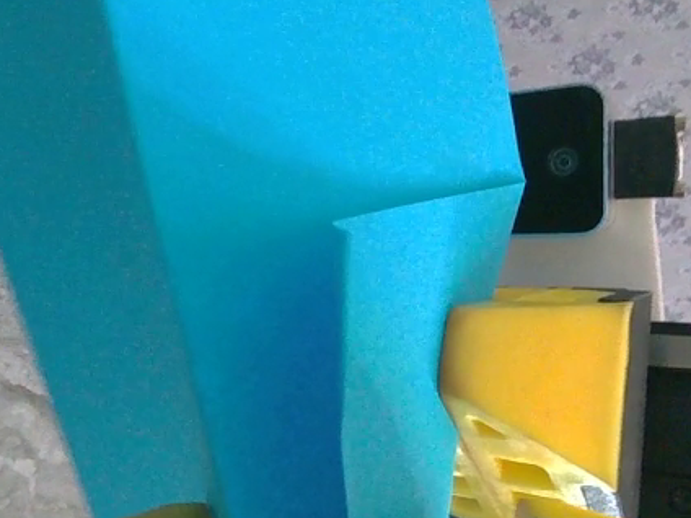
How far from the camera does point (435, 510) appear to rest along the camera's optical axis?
0.362 feet

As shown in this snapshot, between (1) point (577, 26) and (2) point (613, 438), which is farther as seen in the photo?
(1) point (577, 26)

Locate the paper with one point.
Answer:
(277, 230)

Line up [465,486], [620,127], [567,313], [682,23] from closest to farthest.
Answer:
[567,313] → [465,486] → [620,127] → [682,23]

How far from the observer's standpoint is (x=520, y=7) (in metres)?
0.725

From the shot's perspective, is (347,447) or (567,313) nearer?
(347,447)

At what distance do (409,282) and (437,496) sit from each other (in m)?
0.040

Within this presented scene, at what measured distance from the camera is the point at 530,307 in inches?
4.37

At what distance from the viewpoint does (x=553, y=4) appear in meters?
0.718

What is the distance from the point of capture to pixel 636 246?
18.2 cm

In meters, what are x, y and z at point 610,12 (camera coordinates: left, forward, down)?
(-0.287, 0.703, -0.267)

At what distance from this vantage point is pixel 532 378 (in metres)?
0.106

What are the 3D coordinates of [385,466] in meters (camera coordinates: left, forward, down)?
(-0.006, 0.097, 0.032)

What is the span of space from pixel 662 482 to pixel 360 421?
0.331 ft

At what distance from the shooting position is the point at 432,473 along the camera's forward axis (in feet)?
0.359

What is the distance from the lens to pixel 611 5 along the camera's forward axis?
703mm

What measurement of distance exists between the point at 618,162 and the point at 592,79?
1.892 ft
